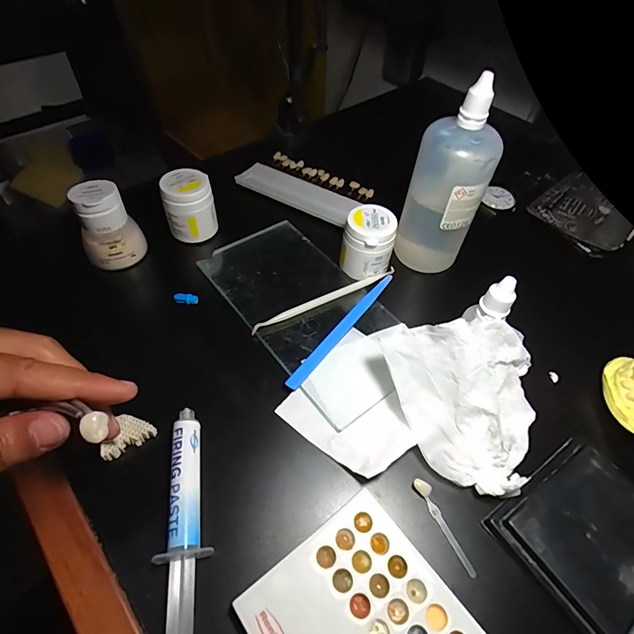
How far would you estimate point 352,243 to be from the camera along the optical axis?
1.077 ft

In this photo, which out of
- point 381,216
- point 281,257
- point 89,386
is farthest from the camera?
point 281,257

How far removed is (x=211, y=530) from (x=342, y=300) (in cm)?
26.6

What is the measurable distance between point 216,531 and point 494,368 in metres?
0.31

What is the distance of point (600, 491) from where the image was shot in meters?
0.24

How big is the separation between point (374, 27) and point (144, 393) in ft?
2.05

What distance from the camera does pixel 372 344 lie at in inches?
12.28

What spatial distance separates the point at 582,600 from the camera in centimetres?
20.8

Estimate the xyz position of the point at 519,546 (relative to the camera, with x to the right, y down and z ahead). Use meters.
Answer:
(0.115, 0.131, 0.227)

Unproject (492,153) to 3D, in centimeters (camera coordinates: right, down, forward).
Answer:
(12.4, -11.6, 28.2)

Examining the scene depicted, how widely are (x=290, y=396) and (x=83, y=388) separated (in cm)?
13.9

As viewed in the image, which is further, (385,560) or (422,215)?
(422,215)

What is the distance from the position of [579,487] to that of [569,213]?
26.6cm

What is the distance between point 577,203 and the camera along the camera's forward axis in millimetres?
391

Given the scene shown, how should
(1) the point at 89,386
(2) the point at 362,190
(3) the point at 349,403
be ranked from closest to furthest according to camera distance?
(1) the point at 89,386
(3) the point at 349,403
(2) the point at 362,190

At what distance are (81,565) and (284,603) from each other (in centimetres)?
10.8

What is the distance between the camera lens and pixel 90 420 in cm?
15.9

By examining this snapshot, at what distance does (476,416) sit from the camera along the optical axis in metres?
0.26

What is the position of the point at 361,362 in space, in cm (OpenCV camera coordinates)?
(3.4, 3.5, 30.5)

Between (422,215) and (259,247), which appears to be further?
(259,247)

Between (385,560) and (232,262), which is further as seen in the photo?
(232,262)

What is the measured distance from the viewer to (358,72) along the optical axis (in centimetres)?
66.1

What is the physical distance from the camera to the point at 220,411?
1.387 ft
